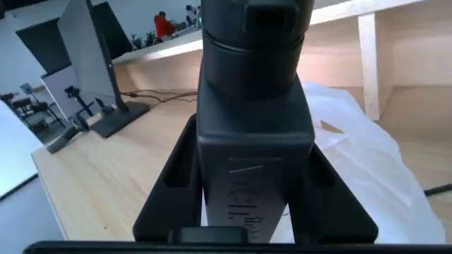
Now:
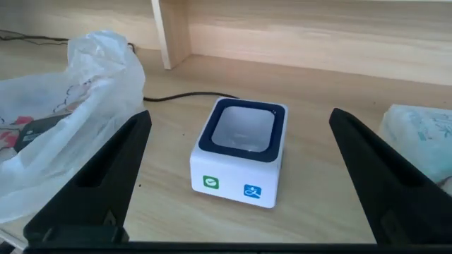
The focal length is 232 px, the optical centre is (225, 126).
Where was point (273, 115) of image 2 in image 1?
out of view
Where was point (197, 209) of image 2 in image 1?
out of view
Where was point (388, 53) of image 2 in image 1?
out of view
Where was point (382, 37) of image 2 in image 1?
out of view
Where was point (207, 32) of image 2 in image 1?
[439, 50]
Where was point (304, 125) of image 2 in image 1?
out of view
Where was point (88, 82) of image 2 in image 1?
hidden
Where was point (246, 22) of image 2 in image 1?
out of view
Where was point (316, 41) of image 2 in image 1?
out of view
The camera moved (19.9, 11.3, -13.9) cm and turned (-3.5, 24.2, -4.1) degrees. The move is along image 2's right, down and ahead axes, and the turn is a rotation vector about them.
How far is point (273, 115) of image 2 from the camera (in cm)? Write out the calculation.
In image 1: out of view, so can't triangulate
Depth by eye ≈ 27.8 cm
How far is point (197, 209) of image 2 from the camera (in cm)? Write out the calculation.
In image 1: out of view, so can't triangulate
Depth by eye ≈ 25.5 cm
